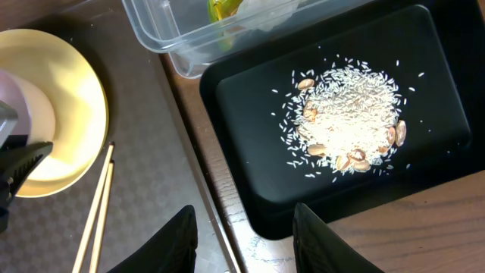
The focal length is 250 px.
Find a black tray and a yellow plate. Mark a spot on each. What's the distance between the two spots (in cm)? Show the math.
Black tray: pixel (399, 36), depth ≈ 26.6 cm
Yellow plate: pixel (39, 58), depth ≈ 28.1 cm
Offset in the image plane ≈ 40.6 cm
Depth offset = 28.1 − 26.6 = 1.5 cm
Total distance = √(offset in the image plane² + depth offset²) = √(40.6² + 1.5²) = 40.6 cm
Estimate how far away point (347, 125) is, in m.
0.267
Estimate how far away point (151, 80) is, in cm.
28.2
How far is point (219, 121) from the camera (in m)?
0.274
